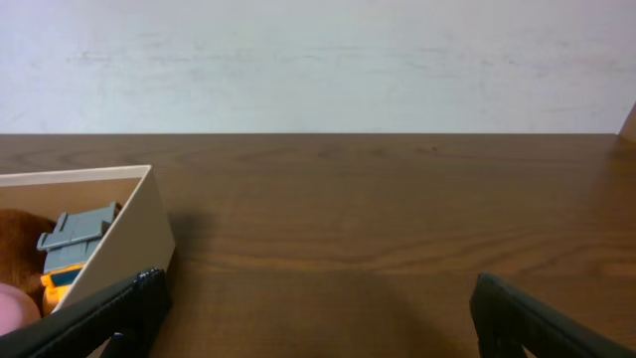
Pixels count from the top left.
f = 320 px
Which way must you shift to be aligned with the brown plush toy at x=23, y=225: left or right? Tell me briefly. Left, that's it.
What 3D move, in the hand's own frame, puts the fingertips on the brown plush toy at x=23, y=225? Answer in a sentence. Move the gripper 248 mm to the left, 78 mm down and 155 mm forward.
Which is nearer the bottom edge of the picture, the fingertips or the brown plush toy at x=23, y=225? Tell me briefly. The fingertips are closer to the bottom edge than the brown plush toy at x=23, y=225.
